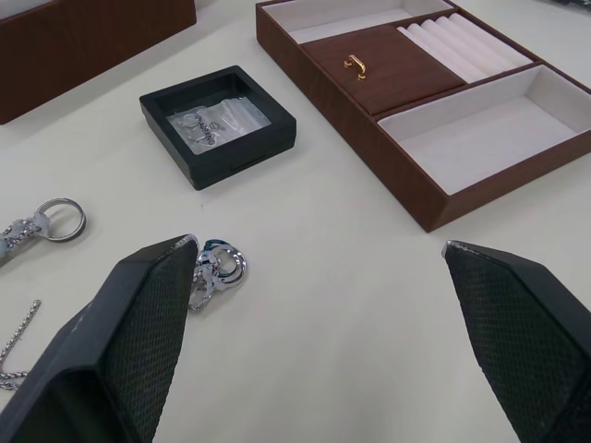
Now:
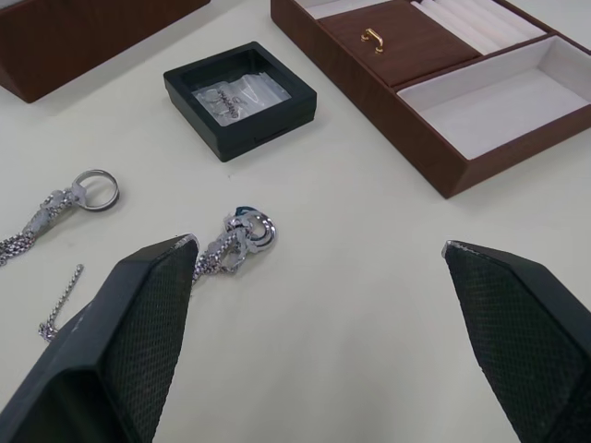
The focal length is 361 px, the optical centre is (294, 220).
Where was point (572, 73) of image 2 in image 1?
[559, 102]
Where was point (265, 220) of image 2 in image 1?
[235, 254]
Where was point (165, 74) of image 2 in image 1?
[141, 98]
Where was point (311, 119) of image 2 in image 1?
[291, 146]
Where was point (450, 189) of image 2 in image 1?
[431, 223]
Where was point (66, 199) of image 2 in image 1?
[27, 230]
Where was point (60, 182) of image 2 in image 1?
[24, 209]
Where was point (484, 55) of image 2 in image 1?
[469, 84]
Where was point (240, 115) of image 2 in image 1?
[216, 142]
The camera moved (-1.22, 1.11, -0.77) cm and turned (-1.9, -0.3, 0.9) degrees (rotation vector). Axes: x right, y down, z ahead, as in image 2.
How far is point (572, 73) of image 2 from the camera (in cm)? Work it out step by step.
Same point in image 1: (559, 102)
Lens distortion: too large to triangulate
Depth by eye ≈ 25.1 cm
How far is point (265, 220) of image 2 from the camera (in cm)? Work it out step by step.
Same point in image 1: (235, 254)
Lens distortion: small
With the camera's turn undone = (235, 254) rotated by (1.9, 0.3, -0.9) degrees = (238, 243)
Shift in x = 238 - 265 = -27 px
Pixels from centre = 238 - 294 = -56 px
Depth = (focal length · move right - pixels from centre · move ahead) / shift = (361 · (-1.22) - (-56) · (-0.77)) / (-27) = (-440.42 - 43.12) / (-27) = -483.54 / (-27) = 17.9 cm
